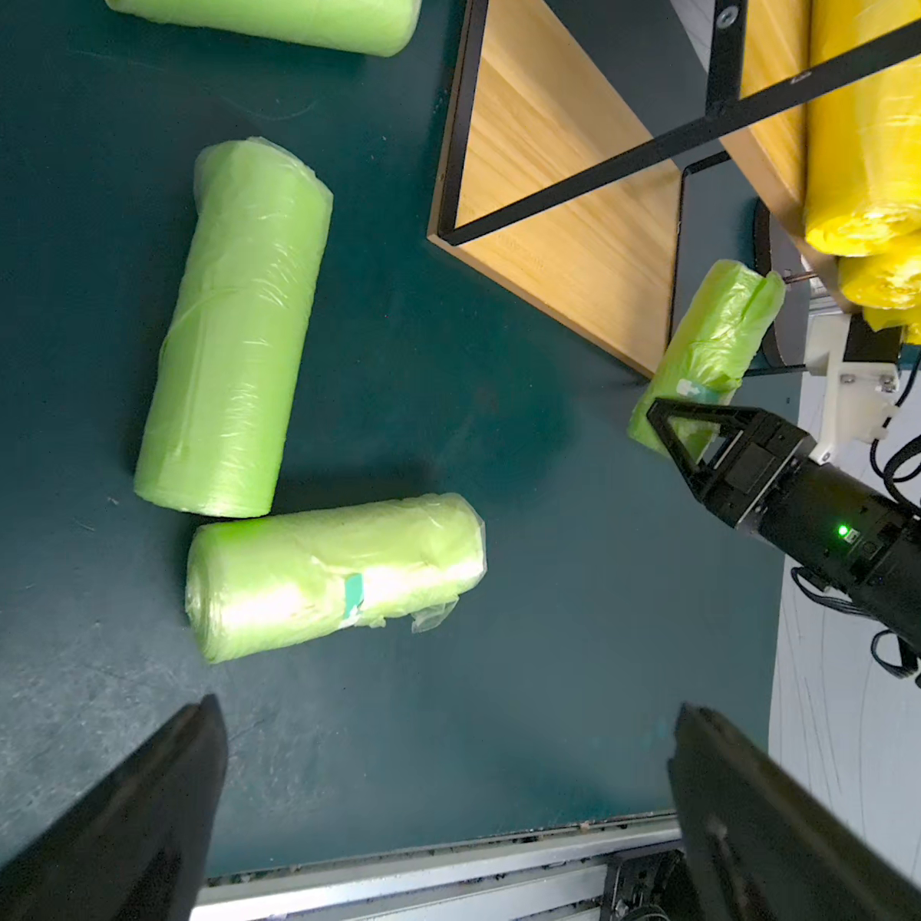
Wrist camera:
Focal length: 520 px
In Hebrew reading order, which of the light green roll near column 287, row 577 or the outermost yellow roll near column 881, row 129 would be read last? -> the light green roll
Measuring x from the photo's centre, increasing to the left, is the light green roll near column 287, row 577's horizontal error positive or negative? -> positive
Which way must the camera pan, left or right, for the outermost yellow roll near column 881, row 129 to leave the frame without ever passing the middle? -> left
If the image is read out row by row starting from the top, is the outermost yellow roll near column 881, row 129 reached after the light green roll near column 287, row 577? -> no
